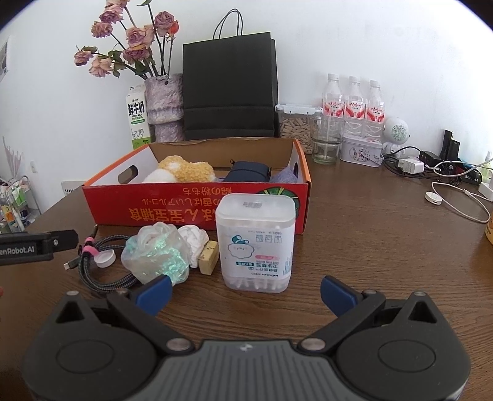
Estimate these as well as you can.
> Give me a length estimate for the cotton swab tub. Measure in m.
0.089 m.
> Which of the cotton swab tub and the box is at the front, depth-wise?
The cotton swab tub.
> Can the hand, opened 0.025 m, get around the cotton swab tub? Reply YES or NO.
NO.
